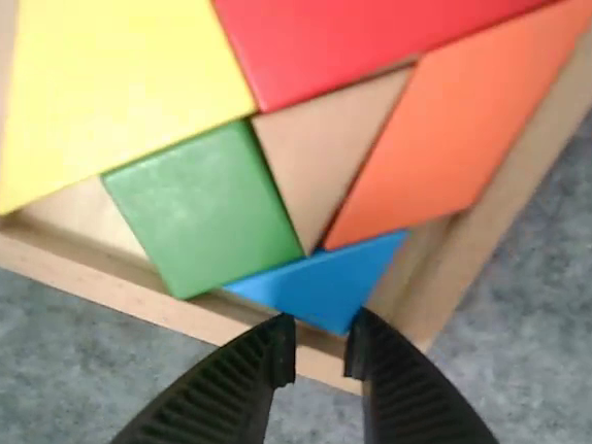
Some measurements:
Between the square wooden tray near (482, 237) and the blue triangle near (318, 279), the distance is 4cm.
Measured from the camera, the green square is 11cm away.
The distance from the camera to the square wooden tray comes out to 11cm.
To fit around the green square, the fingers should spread 4cm.
